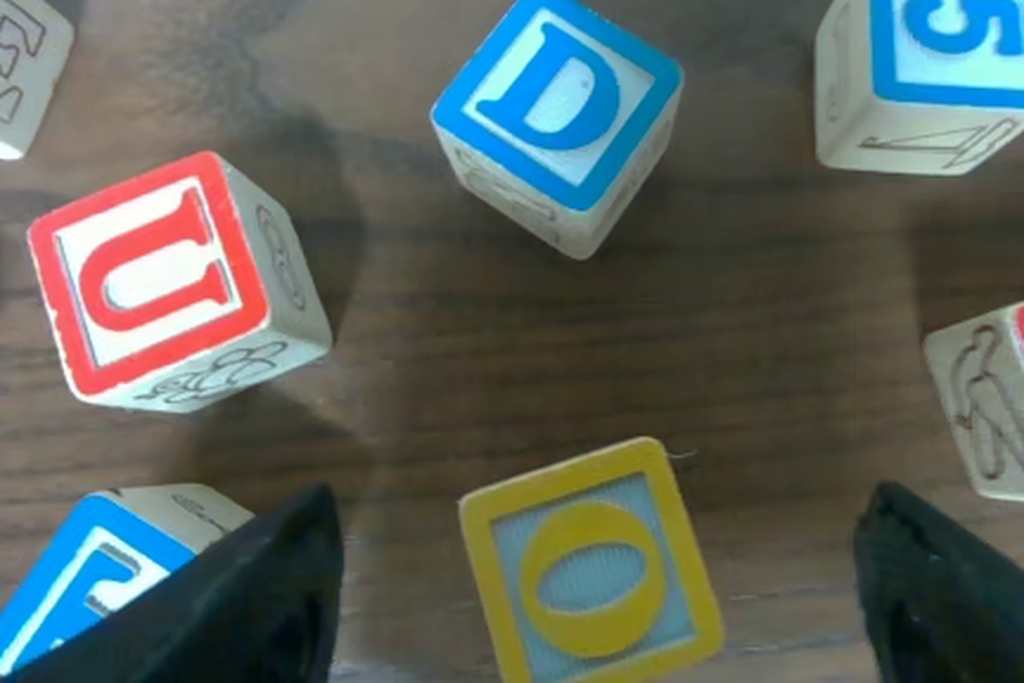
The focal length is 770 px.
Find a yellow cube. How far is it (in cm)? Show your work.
Pixel: (600, 610)
Edge pixels: (483, 610), (695, 541)
Size in the image = sqrt((695 - 483)**2 + (610 - 541)**2) = 223 px
Physical size ~ 3.0 cm
Distance from the camera = focal length * physical size / size in the image = 770 * 3.0 / 223 = 10.4 cm
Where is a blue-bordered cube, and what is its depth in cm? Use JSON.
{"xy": [932, 46], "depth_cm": 12.5}
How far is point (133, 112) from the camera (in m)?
0.152
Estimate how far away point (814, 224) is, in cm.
14.8
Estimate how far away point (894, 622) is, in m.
0.088
